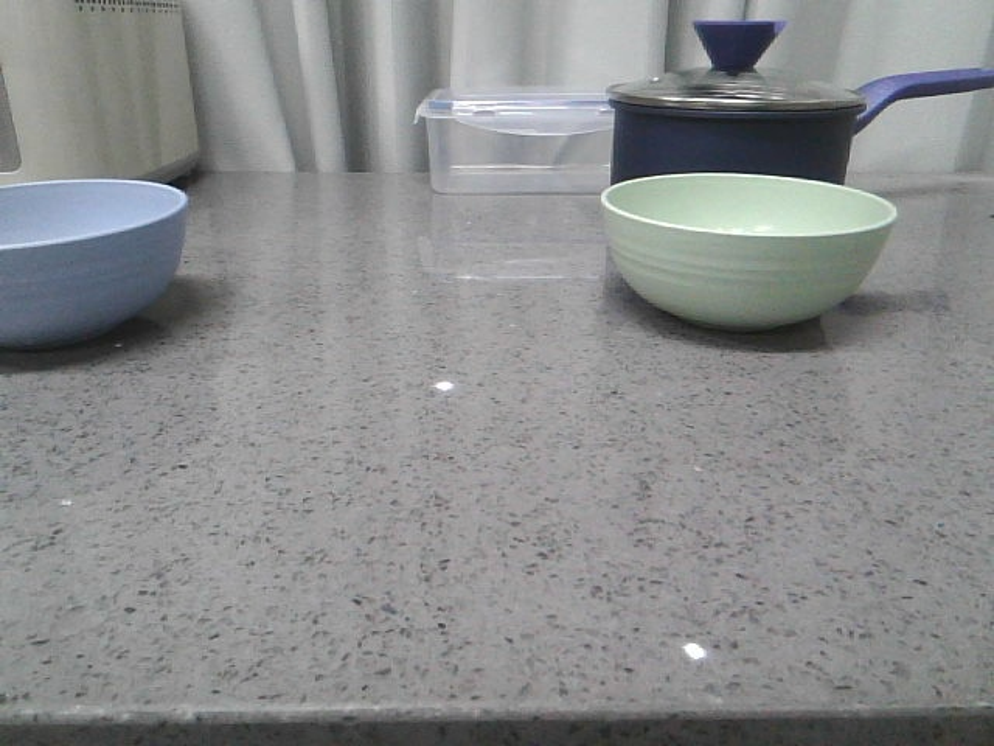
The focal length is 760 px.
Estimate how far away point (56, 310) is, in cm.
31.2
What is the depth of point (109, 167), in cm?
53.4
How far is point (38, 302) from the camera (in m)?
0.307
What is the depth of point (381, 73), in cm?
74.2
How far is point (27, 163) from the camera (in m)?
0.494
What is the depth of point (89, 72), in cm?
50.9
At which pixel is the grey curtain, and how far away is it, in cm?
(239, 84), 71.6 cm
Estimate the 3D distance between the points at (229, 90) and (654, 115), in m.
0.431
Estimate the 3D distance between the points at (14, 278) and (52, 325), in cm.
2.5
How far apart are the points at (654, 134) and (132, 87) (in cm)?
37.9
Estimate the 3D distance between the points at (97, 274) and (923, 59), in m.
0.761
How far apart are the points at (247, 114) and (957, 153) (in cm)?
69.5
